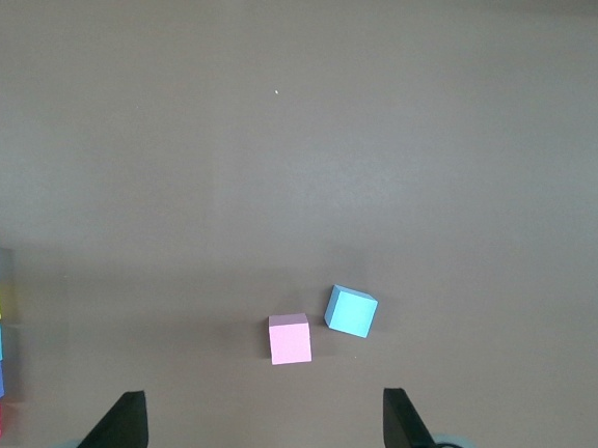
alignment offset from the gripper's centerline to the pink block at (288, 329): Right: 0.9 centimeters, then down: 10.9 centimeters.
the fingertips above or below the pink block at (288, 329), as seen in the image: Below.
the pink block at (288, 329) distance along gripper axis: 43.2 centimeters.
